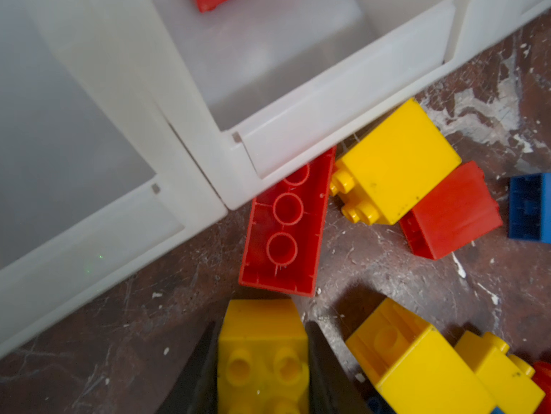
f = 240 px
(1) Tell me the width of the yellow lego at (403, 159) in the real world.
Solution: 3.2 centimetres
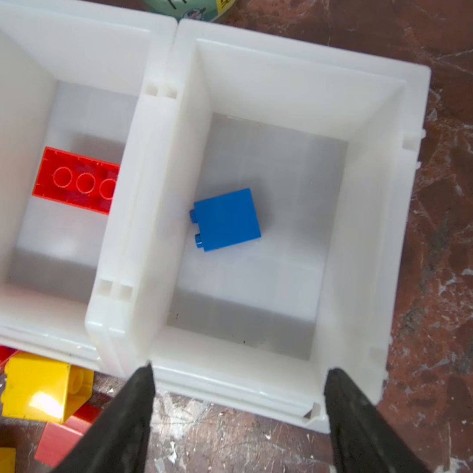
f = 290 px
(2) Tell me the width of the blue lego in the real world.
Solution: 3.8 centimetres
